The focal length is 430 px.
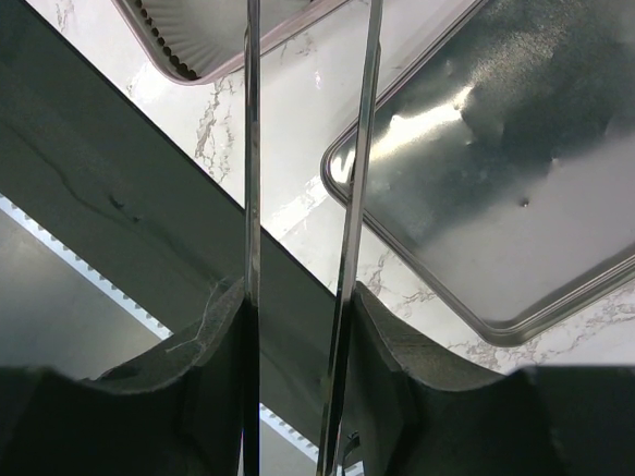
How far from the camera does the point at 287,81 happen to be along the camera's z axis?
237 millimetres

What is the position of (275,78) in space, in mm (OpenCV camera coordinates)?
(-24, -90, 237)

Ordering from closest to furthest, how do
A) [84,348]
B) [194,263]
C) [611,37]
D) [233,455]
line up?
1. [233,455]
2. [611,37]
3. [194,263]
4. [84,348]

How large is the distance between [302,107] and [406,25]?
7.0cm

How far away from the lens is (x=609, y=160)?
0.24 m

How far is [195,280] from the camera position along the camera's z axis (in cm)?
29.9

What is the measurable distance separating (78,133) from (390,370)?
260 millimetres

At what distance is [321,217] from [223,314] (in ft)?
0.55

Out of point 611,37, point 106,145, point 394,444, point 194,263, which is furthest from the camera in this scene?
point 194,263

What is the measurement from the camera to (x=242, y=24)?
0.22m

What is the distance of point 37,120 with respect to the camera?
0.839 ft

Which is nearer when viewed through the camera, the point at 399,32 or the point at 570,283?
the point at 399,32

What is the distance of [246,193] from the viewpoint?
0.27m

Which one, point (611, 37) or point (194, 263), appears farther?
point (194, 263)

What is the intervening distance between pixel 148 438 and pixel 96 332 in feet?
1.06

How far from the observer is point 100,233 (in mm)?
288

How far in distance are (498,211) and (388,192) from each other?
6.8cm

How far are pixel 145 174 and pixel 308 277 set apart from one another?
0.13 m

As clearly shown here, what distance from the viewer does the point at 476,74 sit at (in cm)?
22.7

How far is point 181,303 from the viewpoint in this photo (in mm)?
308

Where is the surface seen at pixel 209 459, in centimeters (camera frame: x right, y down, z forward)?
(-2.0, 4.0, 7.7)

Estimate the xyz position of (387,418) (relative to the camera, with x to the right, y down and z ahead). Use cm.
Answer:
(1.2, 3.2, 7.5)

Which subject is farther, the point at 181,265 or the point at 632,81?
the point at 181,265
